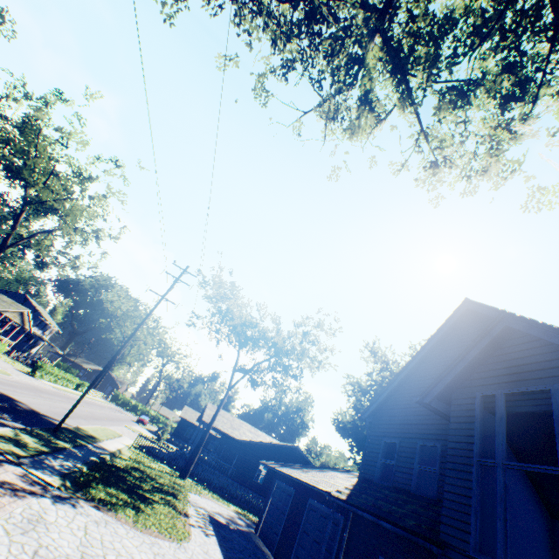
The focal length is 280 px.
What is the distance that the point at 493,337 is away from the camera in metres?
7.44

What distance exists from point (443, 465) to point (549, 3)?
11066 mm

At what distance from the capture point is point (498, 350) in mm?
7691

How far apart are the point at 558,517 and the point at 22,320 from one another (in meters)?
60.2

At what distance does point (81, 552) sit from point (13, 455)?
499 centimetres

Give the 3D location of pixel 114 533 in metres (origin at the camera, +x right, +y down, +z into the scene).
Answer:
(-4.69, 7.23, 7.96)

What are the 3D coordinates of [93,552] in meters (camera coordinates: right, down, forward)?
(-4.35, 6.40, 6.55)

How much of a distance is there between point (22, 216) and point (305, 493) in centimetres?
3420

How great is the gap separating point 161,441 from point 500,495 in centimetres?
4334

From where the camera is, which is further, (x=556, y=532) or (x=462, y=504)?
(x=556, y=532)

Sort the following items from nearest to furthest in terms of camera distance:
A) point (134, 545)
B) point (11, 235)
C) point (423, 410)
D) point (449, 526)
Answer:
point (449, 526) < point (134, 545) < point (423, 410) < point (11, 235)

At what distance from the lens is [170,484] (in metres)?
17.5

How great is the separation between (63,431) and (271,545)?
42.7 ft

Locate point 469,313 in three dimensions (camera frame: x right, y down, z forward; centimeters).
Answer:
(750, 133, 1104)

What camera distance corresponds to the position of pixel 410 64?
7.20 m

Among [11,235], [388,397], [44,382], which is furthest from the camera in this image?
[44,382]

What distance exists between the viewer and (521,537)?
12.5 m

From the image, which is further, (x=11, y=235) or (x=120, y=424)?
(x=120, y=424)

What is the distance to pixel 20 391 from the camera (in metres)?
21.0

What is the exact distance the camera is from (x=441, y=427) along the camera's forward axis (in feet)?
30.9

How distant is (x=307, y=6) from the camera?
8555 mm

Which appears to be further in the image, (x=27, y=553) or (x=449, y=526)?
(x=449, y=526)

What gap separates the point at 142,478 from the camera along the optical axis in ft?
50.0
